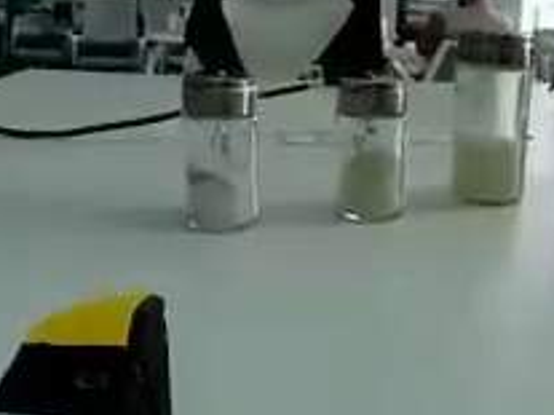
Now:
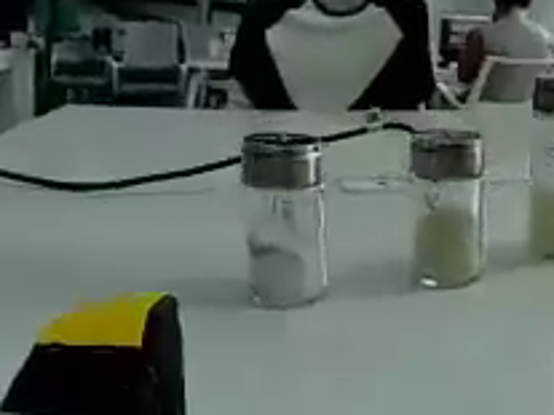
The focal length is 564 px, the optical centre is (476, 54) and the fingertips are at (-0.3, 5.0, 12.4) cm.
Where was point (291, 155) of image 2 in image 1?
[228, 87]
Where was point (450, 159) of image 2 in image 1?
[374, 98]
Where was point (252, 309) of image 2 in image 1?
[188, 232]
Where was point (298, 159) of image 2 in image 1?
[234, 91]
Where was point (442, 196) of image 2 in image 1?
[369, 139]
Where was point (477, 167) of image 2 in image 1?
[399, 106]
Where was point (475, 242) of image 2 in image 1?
[396, 181]
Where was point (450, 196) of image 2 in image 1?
[376, 139]
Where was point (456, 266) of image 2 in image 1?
[377, 202]
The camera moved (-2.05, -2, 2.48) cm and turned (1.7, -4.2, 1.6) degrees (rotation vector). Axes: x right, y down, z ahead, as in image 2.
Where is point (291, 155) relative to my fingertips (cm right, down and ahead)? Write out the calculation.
Match in image 1: (228, 87)
Lens distortion: noticeable, but triangulation still works here
Corrected for the turn = (228, 87) rotated by (-1.7, 4.2, -1.6) degrees = (277, 109)
Shift in y = 109 - 155 = -46 px
Pixels from centre = 109 - 54 = 55 px
Depth = (focal length · move down - pixels from centre · move ahead) / shift = (564 · (-2) - 55 · 2.48) / (-46) = (-1128 - 136.4) / (-46) = -1264.4 / (-46) = 27.5 cm
Right of the camera ≈ -9.5 cm
Down from the camera ≈ 5.2 cm
From the fingertips = (right, down, depth) - fingertips = (-9.5, 5.2, 27.5) - (-0.3, 5.0, 12.4) = (-9.2, 0.2, 15.1) cm
Between the fingers? no
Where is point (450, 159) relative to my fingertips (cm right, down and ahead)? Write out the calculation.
Match in image 1: (374, 98)
Lens distortion: small
Corrected for the turn = (374, 98) rotated by (-1.7, 4.2, -1.6) degrees = (417, 117)
Shift in y = 117 - 159 = -42 px
Pixels from centre = 117 - 54 = 63 px
Depth = (focal length · move down - pixels from centre · move ahead) / shift = (564 · (-2) - 63 · 2.48) / (-42) = (-1128 - 156.24) / (-42) = -1284.24 / (-42) = 30.6 cm
Right of the camera = (x - centre x) · depth / focal length = (450 - 476) · 30.6 / 564 = -1.4 cm
Down from the camera = (y - centre y) · depth / focal length = (159 - 54) · 30.6 / 564 = 5.7 cm
From the fingertips = (right, down, depth) - fingertips = (-1.4, 5.7, 30.6) - (-0.3, 5.0, 12.4) = (-1.1, 0.7, 18.2) cm
Between the fingers? no
